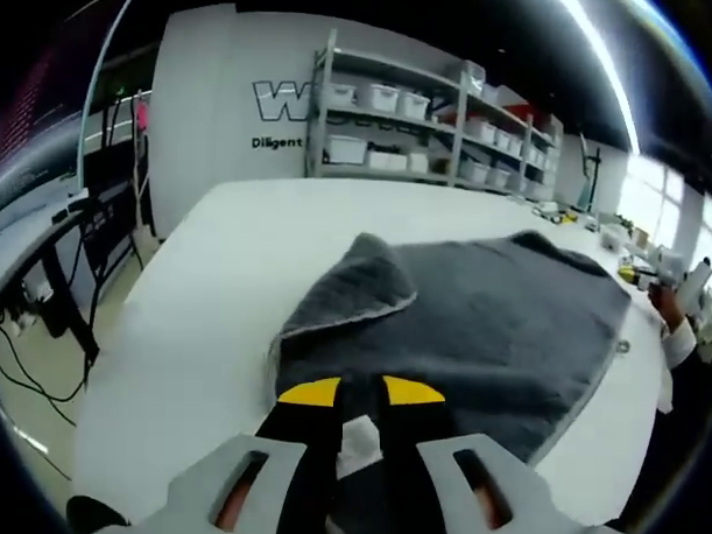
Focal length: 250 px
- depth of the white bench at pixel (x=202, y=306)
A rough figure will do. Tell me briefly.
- I'd say 21 centimeters.
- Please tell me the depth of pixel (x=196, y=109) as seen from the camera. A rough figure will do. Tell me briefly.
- 164 centimeters.
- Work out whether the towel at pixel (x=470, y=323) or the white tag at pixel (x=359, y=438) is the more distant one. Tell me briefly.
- The farther one is the towel.
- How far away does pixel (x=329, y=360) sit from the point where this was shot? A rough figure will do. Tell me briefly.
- 17 centimeters, roughly.
